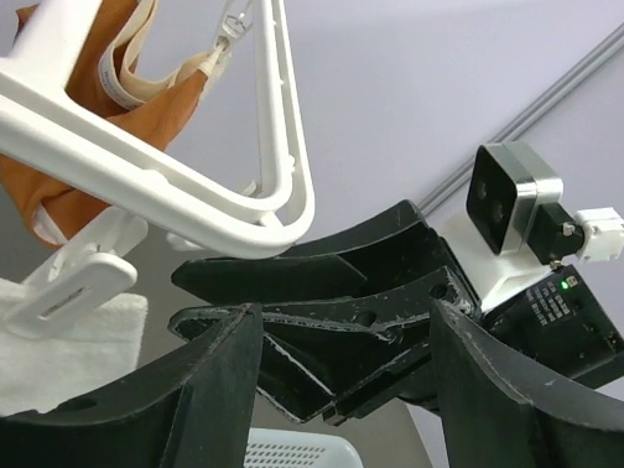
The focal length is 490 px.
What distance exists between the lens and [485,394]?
0.087 meters

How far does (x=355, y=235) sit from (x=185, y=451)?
17.2cm

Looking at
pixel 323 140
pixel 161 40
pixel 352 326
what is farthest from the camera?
pixel 323 140

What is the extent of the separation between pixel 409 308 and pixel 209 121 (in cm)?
70.1

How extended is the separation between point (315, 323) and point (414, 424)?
892 mm

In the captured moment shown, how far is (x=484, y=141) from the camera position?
105.3 cm

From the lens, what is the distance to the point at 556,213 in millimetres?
199

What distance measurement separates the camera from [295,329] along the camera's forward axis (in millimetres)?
209

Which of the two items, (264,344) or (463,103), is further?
(463,103)

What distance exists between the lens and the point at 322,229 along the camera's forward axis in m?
1.143

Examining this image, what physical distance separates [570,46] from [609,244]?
0.862 m

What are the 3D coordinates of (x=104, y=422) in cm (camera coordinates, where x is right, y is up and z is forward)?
(-2.5, -2.3, 6.0)

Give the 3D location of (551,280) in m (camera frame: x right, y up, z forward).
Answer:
(0.124, -0.024, 0.242)

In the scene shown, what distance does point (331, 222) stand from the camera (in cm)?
113.1

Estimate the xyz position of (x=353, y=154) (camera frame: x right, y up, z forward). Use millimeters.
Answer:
(85, 161, 983)

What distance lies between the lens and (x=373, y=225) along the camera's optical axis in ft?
0.807

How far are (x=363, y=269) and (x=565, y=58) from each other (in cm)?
90.0

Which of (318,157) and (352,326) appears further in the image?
(318,157)

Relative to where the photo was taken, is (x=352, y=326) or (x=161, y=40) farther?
(x=161, y=40)

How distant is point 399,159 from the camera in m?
1.029

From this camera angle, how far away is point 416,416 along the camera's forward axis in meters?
1.016

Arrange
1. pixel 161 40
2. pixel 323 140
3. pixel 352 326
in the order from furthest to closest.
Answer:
pixel 323 140, pixel 161 40, pixel 352 326

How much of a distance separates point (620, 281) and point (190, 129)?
0.804 m
